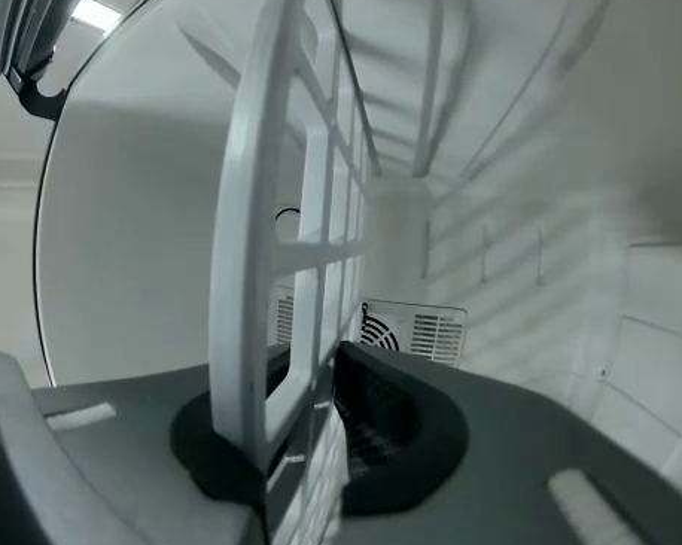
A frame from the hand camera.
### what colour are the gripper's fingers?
The gripper's fingers are dark grey with black pads.

### Tell me the distance between the camera and the spot at pixel (286,204). In cm, please. Just the number.
23.6

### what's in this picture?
A wrist or gripper camera view of a white grid rack gripped between two dark fingers inside a white appliance-like interior.

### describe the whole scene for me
A dark gripper is holding a white plastic grid-like rack upright inside a white, enclosed compartment that looks like a fridge or freezer. At the back there's a vented panel with slats and a round grille, and striped shadows fall across the walls.

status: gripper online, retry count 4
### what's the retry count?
The retry count is 4.

